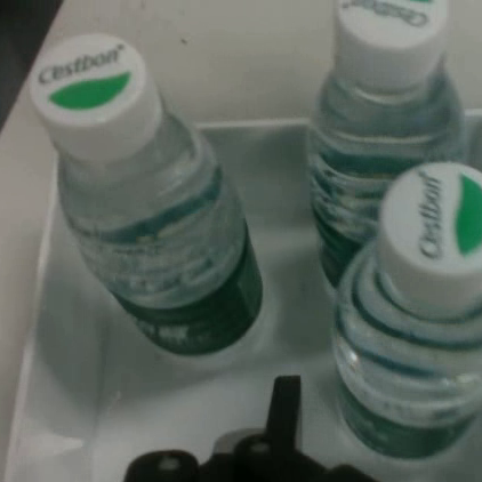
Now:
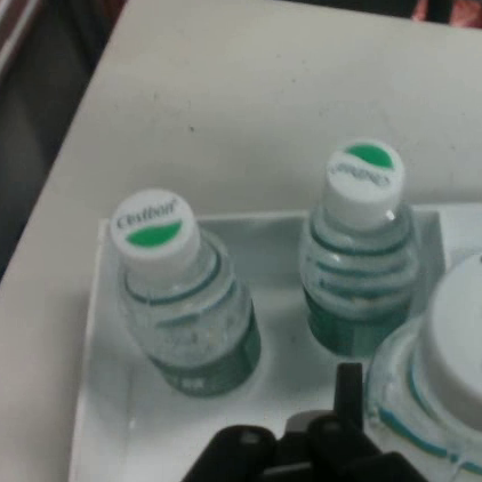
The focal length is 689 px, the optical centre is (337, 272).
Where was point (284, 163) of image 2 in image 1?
[292, 84]
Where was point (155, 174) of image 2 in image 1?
hidden
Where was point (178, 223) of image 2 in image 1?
[125, 76]
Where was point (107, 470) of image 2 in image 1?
[70, 444]
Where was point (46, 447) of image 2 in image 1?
[2, 418]
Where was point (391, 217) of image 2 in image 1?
[431, 79]
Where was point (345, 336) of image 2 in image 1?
hidden
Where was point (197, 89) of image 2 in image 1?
out of view
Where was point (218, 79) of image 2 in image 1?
out of view
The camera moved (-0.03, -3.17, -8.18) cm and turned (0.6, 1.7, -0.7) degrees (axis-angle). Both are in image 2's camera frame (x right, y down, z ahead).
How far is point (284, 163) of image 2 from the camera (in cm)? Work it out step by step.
Same point in image 1: (292, 84)
Lens distortion: small
Corrected for the turn = (292, 84) rotated by (-0.6, -1.7, 0.7) degrees = (274, 91)
Disparity in y = 91 - 163 = -72 px
Pixels from centre = 91 - 272 = -181 px
Depth = (focal length · move down - pixels from centre · move ahead) / disparity = (689 · (-3.17) - (-181) · (-8.18)) / (-72) = (-2184.13 - 1480.58) / (-72) = -3664.71 / (-72) = 50.9 cm
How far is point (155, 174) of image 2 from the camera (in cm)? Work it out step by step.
Same point in image 1: hidden, so can't triangulate
Depth by eye ≈ 49.9 cm
